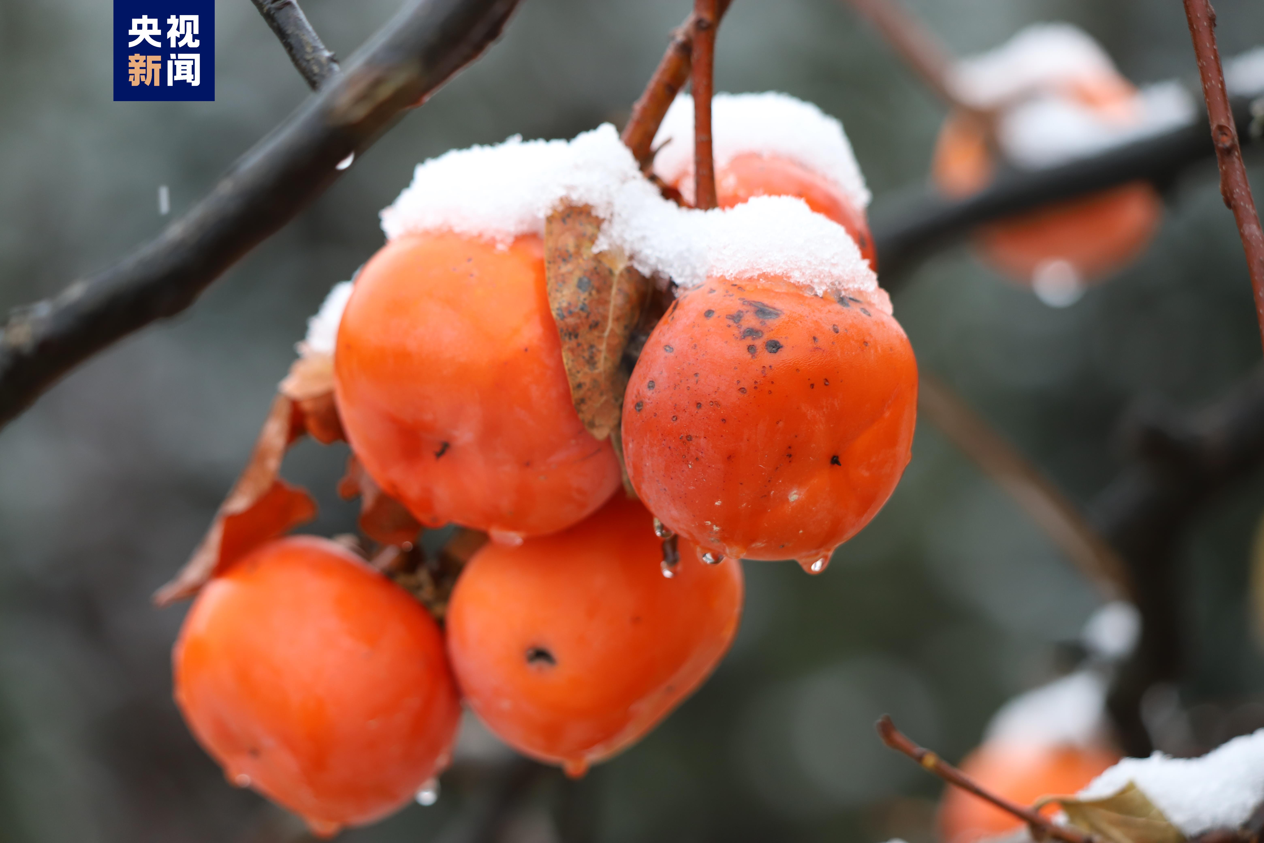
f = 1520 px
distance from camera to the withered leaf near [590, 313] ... 13.6 in
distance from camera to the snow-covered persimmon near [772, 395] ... 12.8 in
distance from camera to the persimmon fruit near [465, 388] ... 13.8 in
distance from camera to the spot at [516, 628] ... 15.2 in
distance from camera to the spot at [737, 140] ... 15.4 in
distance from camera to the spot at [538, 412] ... 13.8 in
